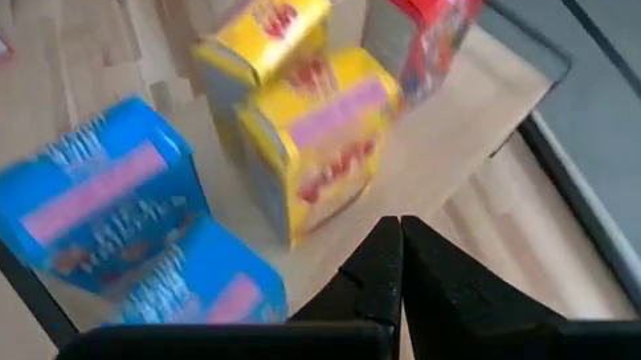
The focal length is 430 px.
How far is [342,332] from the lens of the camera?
0.04 meters

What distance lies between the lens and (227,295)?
0.17 m

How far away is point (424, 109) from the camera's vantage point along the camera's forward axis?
1.172 ft

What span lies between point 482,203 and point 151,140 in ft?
1.30

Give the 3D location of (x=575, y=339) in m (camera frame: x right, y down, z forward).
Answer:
(0.021, 0.013, 0.033)

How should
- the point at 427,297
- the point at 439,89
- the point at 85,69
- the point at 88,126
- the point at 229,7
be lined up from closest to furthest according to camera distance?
the point at 427,297 → the point at 88,126 → the point at 439,89 → the point at 85,69 → the point at 229,7

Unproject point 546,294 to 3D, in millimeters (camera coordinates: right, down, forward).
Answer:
(244, 124, 445)

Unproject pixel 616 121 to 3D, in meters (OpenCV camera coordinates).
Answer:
(1.172, -0.232, 1.567)

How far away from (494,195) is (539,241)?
0.235 feet

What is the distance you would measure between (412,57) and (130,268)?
7.93 inches

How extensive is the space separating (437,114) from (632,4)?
2177 millimetres

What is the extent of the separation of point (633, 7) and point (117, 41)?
225.5 cm

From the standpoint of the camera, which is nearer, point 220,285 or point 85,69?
point 220,285

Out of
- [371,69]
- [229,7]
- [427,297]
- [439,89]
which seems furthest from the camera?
[229,7]

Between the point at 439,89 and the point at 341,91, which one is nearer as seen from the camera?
the point at 341,91

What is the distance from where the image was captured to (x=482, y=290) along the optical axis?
0.214 feet

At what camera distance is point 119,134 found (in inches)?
7.50

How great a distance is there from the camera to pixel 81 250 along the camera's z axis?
193 millimetres

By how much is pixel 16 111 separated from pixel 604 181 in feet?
5.49

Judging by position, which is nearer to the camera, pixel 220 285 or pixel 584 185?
pixel 220 285

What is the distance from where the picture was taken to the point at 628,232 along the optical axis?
138.2cm

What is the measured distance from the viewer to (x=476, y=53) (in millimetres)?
385

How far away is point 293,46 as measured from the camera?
22.2 cm
